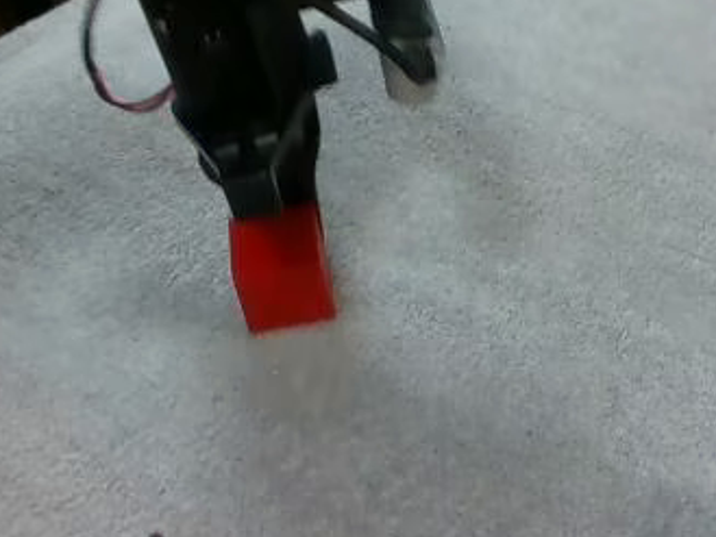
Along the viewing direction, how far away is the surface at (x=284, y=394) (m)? about 0.579 meters
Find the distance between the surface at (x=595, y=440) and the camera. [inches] about 21.0 inches
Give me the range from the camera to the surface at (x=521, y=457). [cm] about 53.4 centimeters
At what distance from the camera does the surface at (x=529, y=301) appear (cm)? about 59.7 centimeters
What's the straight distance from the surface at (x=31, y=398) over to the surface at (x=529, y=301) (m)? about 0.223 meters
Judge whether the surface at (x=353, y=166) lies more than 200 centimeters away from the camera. no
